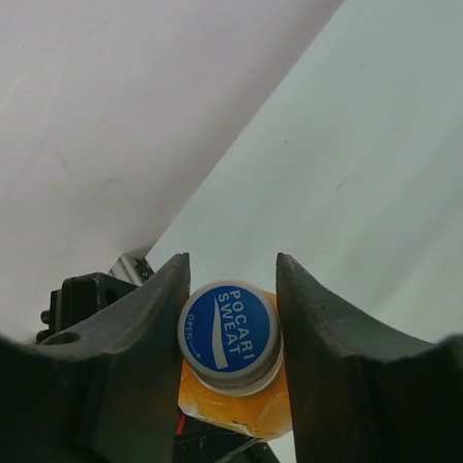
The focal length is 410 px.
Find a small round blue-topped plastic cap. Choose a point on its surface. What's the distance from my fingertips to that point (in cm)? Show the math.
Where the fingertips would meet: at (232, 262), depth ≈ 14.9 cm
Small round blue-topped plastic cap: at (229, 338), depth ≈ 11.3 cm
Forward = object depth - fingertip depth = 11.3 - 14.9 = -3.6 cm
Right of the fingertips ≈ -0.1 cm
Down from the fingertips ≈ 1.7 cm
Straight-line distance = √(forward² + right² + down²) = √((-3.6)² + (-0.1)² + 1.7²) = 4.0 cm
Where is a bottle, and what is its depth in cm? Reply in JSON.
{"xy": [234, 389], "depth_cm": 11.6}
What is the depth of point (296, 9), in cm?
73.9
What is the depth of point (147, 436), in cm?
8.3
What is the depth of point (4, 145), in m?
0.596
